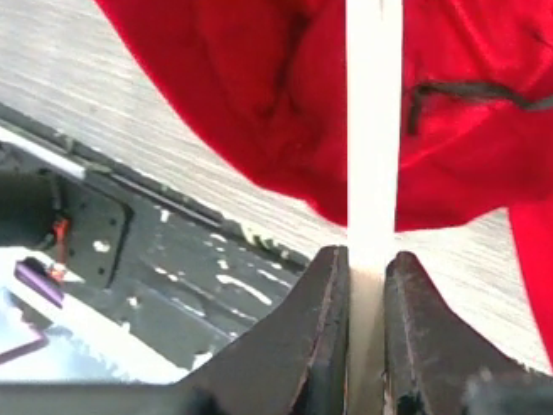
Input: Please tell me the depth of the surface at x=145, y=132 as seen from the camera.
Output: About 576 millimetres from the camera.
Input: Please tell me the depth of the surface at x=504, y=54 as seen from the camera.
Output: About 334 millimetres from the camera.
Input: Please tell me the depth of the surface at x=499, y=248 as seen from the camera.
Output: About 385 millimetres from the camera.
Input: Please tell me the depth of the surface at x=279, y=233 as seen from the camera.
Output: About 489 millimetres from the camera.
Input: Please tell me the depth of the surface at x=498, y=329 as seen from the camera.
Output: About 387 millimetres from the camera.
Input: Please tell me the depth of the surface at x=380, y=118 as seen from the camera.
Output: About 131 millimetres from the camera.
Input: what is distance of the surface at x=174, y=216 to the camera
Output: Looks like 554 millimetres.
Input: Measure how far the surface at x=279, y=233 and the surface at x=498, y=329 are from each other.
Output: roughly 163 millimetres
